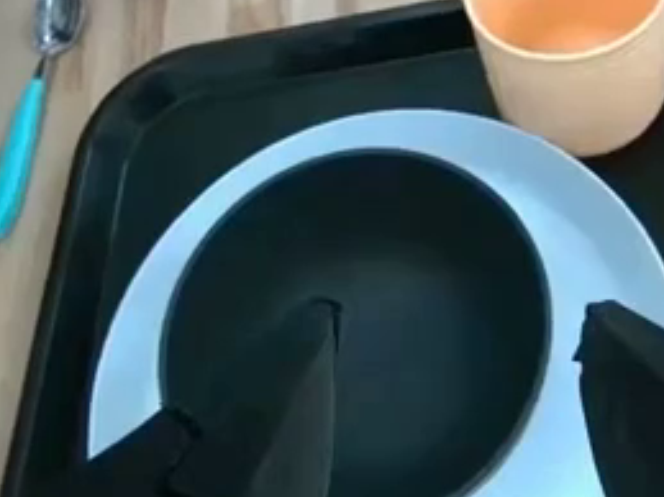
Along the camera's viewing axis, point (406,324) is 35.9 centimetres out.
Along the camera's viewing axis, point (637,216) is 37.0 centimetres out.
Along the camera's viewing axis, point (496,339) is 33.0 centimetres out.
Along the camera's viewing axis, point (285,75) is 47.1 centimetres out.
Along the camera's viewing axis, point (152,370) is 39.0 centimetres out.
Along the camera's viewing axis, point (149,290) is 41.0 centimetres out.
The camera sees point (506,344) at a depth of 32.1 centimetres.
The segment joining point (496,339) and point (506,344) has a length of 0.9 centimetres.
